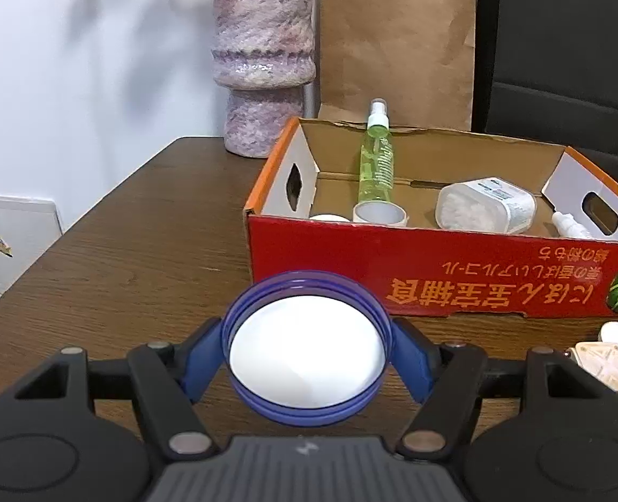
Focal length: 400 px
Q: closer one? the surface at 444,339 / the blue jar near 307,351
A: blue jar near 307,351
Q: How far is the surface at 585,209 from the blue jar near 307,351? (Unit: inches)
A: 14.3
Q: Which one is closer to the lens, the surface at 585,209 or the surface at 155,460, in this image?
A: surface at 155,460
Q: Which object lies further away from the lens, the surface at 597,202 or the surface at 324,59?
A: surface at 324,59
